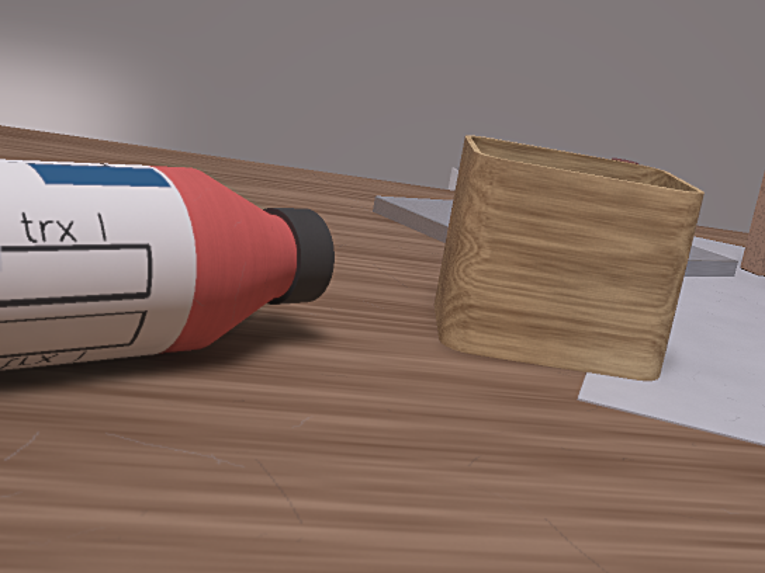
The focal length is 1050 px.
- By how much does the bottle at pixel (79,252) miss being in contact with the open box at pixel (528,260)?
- 4.7 cm
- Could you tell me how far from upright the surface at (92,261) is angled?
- 16°
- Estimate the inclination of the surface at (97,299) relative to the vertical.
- 5°
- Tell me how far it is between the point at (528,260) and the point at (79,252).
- 14.8 cm
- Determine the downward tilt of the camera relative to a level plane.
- 14°
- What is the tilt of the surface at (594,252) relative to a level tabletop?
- 90°
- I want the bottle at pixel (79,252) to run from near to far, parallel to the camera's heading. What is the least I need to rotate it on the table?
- 46°
